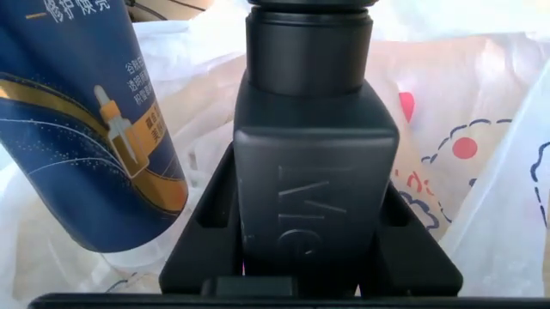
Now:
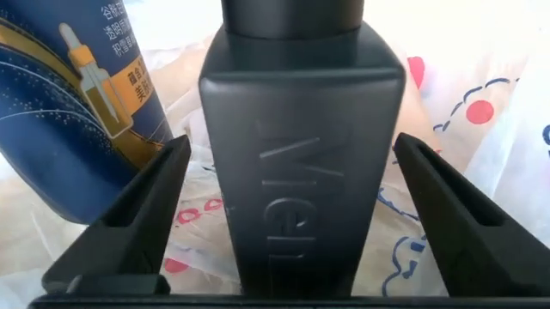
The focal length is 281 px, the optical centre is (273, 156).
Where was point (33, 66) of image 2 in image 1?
[73, 124]
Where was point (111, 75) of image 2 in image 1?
[132, 123]
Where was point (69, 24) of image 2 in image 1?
[101, 85]
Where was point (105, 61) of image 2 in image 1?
[127, 111]
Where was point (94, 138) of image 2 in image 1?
[117, 179]
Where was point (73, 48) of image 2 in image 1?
[103, 105]
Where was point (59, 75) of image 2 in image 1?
[91, 129]
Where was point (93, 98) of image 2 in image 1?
[117, 145]
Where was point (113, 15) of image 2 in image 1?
[135, 69]
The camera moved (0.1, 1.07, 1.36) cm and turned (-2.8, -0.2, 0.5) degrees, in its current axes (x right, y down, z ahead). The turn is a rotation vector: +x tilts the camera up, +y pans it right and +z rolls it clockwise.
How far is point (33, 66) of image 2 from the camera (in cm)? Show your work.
Same point in image 1: (73, 124)
Lens distortion: small
With the camera's turn undone = (73, 124) rotated by (2.8, 0.2, -0.5) degrees = (73, 112)
Disparity in y = 112 - 66 = 46 px
Pixels from centre = 112 - 156 = -44 px
Depth = (focal length * move down - pixels from centre * move ahead) / disparity = (281 * 1.07 - (-44) * 1.36) / 46 = (300.67 - (-59.84)) / 46 = 360.51 / 46 = 7.8 cm
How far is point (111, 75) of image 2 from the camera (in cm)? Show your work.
Same point in image 1: (132, 123)
Lens distortion: small
With the camera's turn undone = (132, 123) rotated by (2.8, 0.2, -0.5) degrees = (132, 110)
Disparity in y = 110 - 75 = 35 px
Pixels from centre = 110 - 156 = -46 px
Depth = (focal length * move down - pixels from centre * move ahead) / disparity = (281 * 1.07 - (-46) * 1.36) / 35 = (300.67 - (-62.56)) / 35 = 363.23 / 35 = 10.4 cm
